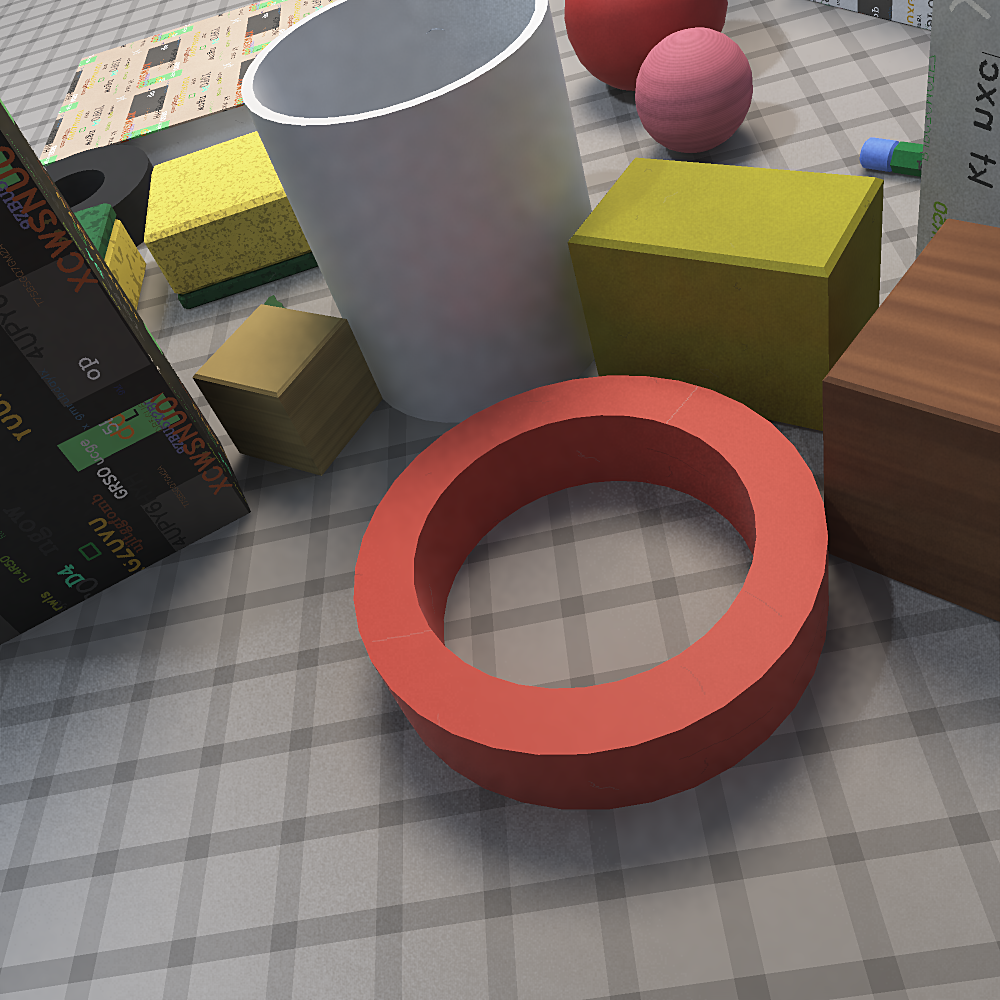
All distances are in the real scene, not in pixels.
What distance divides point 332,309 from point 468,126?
130mm

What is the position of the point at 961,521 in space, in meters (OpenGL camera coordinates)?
(0.089, -0.004, -0.193)

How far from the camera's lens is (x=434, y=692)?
0.663 ft

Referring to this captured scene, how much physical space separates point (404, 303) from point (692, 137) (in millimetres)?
137

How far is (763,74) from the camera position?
37.9cm

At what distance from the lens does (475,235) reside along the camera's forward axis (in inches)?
9.66

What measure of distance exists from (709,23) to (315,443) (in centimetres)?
21.6

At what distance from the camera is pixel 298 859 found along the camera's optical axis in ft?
0.69

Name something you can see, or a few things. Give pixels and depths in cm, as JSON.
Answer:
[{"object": "cube", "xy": [290, 387], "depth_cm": 26.9}, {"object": "ball", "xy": [694, 90], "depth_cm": 32.5}]

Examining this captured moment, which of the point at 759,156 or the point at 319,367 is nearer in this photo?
the point at 319,367

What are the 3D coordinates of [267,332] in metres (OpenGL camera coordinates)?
(-0.067, 0.048, -0.286)

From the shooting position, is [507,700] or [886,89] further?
[886,89]

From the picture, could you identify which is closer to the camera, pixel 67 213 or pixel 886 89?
pixel 67 213

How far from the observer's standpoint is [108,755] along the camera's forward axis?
242 millimetres

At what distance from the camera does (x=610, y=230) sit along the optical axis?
24.6 cm

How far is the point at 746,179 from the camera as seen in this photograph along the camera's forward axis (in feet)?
0.81

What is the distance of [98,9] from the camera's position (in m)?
0.64

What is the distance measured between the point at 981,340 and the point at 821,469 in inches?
2.55
